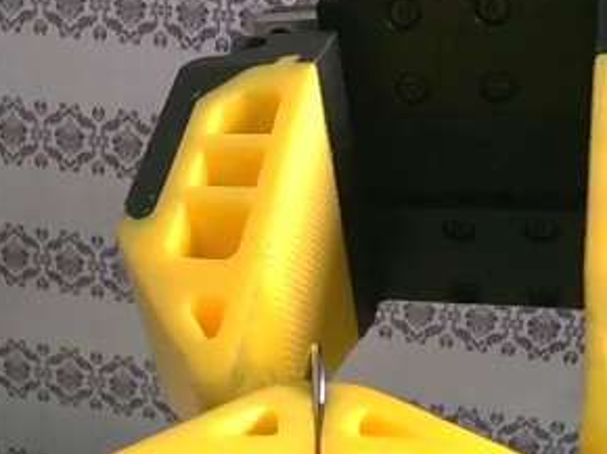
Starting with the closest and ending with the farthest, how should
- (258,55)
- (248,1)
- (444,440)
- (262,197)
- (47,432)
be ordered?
(444,440) → (262,197) → (258,55) → (248,1) → (47,432)

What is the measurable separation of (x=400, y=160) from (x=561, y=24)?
0.138 feet

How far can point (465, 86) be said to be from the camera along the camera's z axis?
15.3 cm

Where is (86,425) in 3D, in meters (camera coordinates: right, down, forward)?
(-0.236, 0.214, 0.929)

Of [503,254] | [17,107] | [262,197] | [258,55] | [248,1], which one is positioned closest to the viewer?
[262,197]

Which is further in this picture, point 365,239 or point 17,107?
point 17,107

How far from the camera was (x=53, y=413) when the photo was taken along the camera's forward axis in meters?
0.930

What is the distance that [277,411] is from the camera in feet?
0.285

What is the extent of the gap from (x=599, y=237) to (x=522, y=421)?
0.788 m

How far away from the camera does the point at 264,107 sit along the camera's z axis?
0.449 ft

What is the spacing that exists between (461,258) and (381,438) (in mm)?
93

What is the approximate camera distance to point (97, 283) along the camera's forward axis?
0.868 meters

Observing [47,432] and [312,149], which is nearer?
[312,149]

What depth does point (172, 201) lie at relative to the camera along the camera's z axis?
125mm

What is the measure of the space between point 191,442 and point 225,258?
0.047 m

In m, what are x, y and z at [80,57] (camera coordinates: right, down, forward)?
(-0.215, -0.164, 0.782)

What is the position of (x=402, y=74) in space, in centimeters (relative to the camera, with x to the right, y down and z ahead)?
(1.9, -2.9, 15.5)

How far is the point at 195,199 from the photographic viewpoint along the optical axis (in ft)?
0.408

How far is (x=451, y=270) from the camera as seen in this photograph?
0.567 ft

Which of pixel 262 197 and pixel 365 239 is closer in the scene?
pixel 262 197

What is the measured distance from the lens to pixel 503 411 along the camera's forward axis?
0.844 m

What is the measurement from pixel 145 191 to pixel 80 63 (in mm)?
700

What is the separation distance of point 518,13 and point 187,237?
7.0cm
